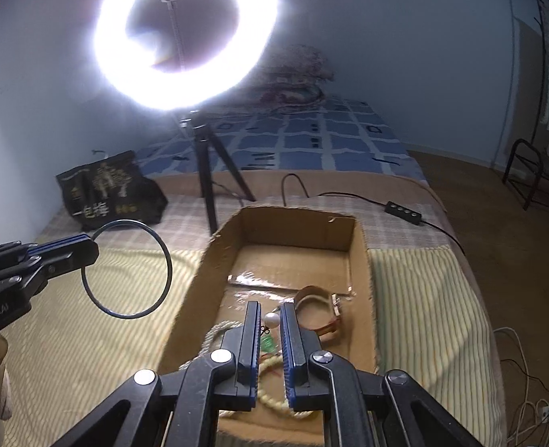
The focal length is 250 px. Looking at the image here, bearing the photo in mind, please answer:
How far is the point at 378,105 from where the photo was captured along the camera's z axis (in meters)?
1.36

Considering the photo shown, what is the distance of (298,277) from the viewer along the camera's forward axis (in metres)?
0.31

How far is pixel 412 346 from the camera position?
0.22 m

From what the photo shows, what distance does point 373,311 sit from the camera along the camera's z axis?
19.9 centimetres

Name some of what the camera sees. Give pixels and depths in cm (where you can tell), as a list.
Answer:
- green charm (267,342): 24.0 cm
- box (200,282): 25.3 cm
- watch (319,310): 26.9 cm
- pearl earring (271,320): 24.0 cm
- bangle (127,270)

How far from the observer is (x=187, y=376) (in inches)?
2.33

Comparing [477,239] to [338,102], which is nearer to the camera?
[477,239]

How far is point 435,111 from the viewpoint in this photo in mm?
1281

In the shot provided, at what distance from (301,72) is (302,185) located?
67.4cm

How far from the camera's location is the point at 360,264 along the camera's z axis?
0.881 feet

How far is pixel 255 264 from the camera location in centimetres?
32.8

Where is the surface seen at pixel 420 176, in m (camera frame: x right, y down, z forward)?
(0.372, -0.127, 0.546)

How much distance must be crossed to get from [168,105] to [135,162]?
0.12 m

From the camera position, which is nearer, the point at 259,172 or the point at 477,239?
the point at 259,172

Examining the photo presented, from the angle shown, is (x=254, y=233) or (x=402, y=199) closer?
(x=254, y=233)

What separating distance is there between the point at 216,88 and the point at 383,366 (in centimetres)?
39.9

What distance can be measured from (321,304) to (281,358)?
3.25 inches

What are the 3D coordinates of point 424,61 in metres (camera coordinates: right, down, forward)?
(0.940, -1.038, 1.089)
